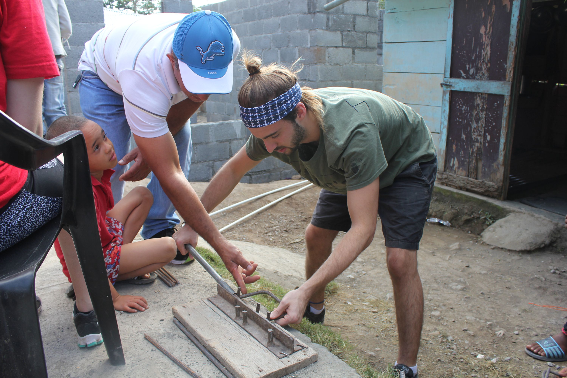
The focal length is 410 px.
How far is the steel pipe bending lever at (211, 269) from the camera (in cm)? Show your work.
Edges: (186, 244), (232, 293)
Physical size ~ 35.2 cm
Size in pixels = sqrt((232 - 186)**2 + (293 - 244)**2) = 67 px
Distance = focal length * physical size / size in pixels = 410 * 35.2 / 67 = 215.4 cm
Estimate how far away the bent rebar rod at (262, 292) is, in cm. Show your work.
Edges: (239, 296), (281, 300)
Physical size ~ 20.2 cm
Size in pixels = sqrt((281 - 239)**2 + (300 - 296)**2) = 42 px
Distance = focal length * physical size / size in pixels = 410 * 20.2 / 42 = 197.2 cm
